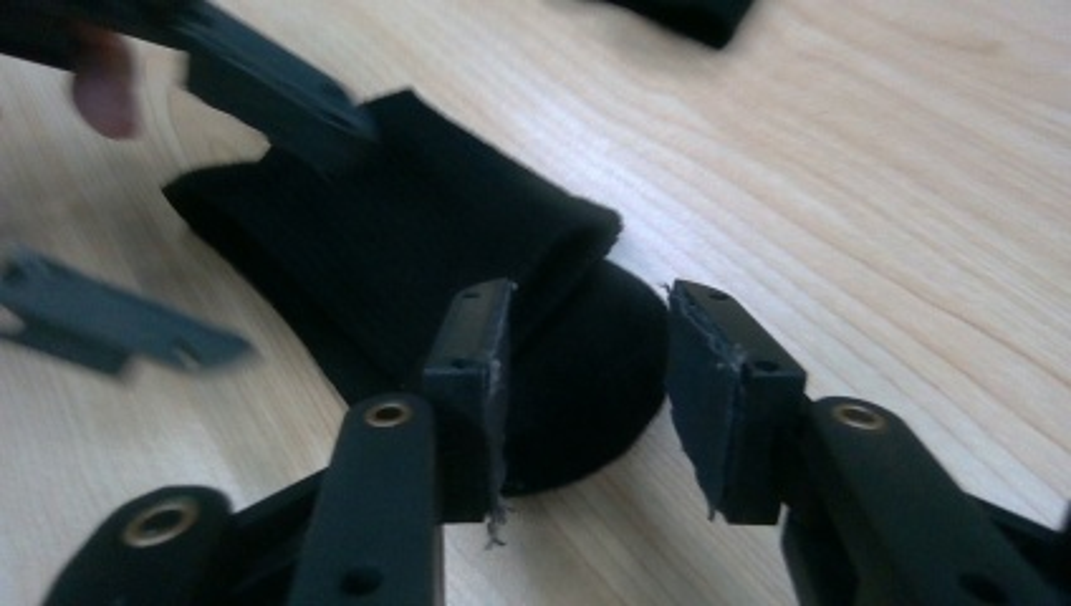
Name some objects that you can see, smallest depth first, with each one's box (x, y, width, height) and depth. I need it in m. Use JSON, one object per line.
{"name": "black object", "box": [45, 280, 468, 326], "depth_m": 0.062}
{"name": "black object", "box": [667, 283, 404, 323], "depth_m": 0.063}
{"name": "black object", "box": [0, 0, 376, 172], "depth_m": 0.116}
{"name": "black object", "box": [164, 93, 503, 402], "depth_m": 0.164}

